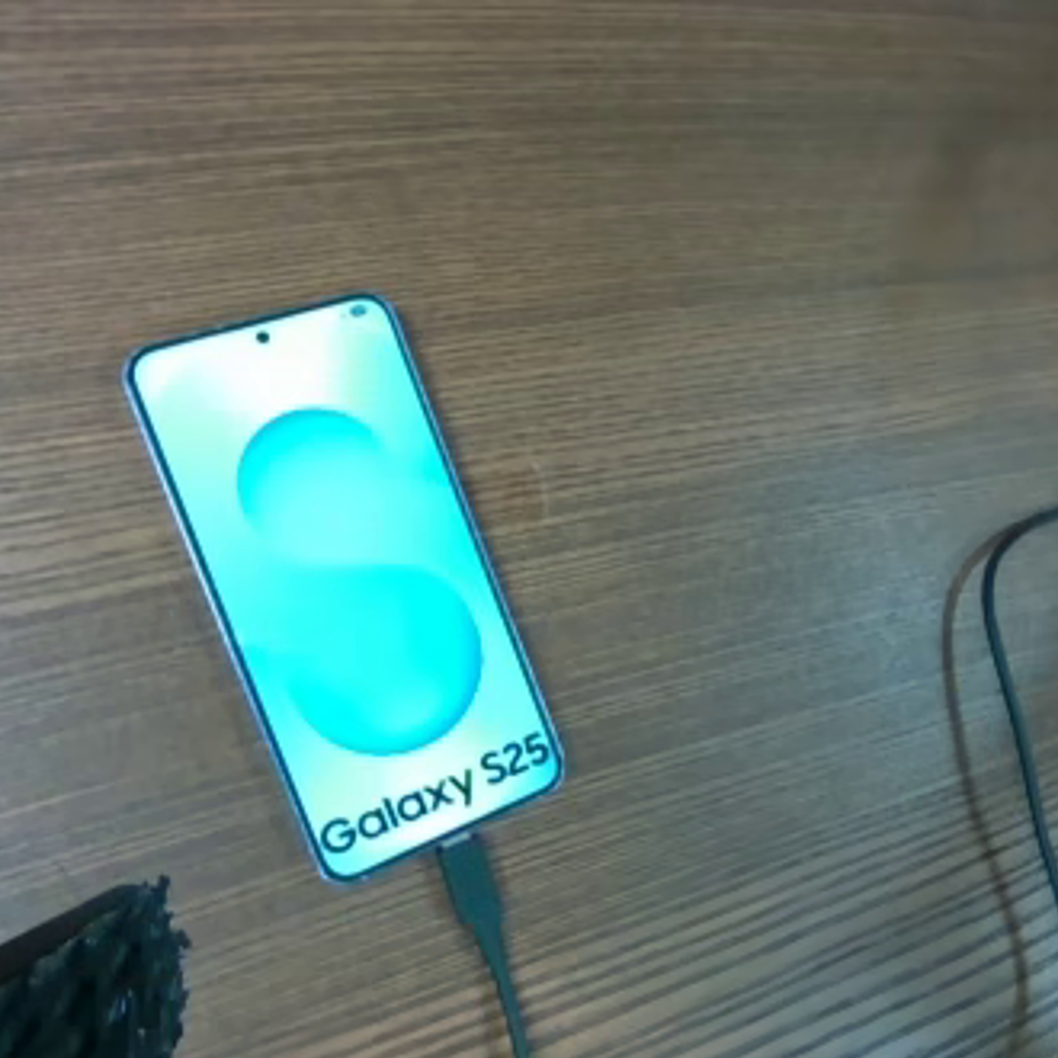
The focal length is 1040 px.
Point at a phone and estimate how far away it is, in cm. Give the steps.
Pixel: (283, 405)
Endpoints: (248, 322), (451, 834)
Apparent size = √((451 − 248)² + (834 − 322)²) = 551 px
Real size ≈ 14.4 cm
Depth = focal length × real size / apparent size = 1040 × 14.4 / 551 = 27.2 cm
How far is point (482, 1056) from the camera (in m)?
0.282
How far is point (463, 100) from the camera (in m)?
0.305
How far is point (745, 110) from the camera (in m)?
0.344
